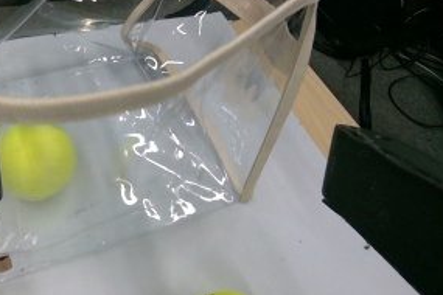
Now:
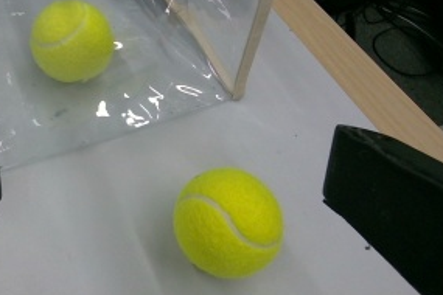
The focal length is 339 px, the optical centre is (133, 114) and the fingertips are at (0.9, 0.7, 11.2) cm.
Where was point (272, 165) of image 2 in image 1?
[276, 274]
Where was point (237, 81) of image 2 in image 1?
[247, 183]
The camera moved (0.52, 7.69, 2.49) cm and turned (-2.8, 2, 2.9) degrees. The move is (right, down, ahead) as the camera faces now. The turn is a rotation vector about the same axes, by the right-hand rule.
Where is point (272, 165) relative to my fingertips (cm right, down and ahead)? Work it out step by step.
Match in image 1: (276, 274)
Lens distortion: small
Without the rotation = (276, 274) rotated by (2.8, -2, -2.9) degrees = (267, 245)
Disparity in y = 245 - 165 = 80 px
Pixels from centre = 245 - 114 = 131 px
Depth = (focal length × move down - pixels from centre × move ahead) / disparity = (339 × 7.69 - 131 × 2.49) / 80 = (2606.91 - 326.19) / 80 = 2280.72 / 80 = 28.5 cm
Right of the camera = (x - centre x) × depth / focal length = (272 - 133) × 28.5 / 339 = 11.7 cm
Down from the camera = (y - centre y) × depth / focal length = (165 - 114) × 28.5 / 339 = 4.3 cm
From the fingertips = (right, down, depth) - fingertips = (11.7, 4.3, 28.5) - (0.9, 0.7, 11.2) = (10.8, 3.6, 17.3) cm
Between the fingers? no
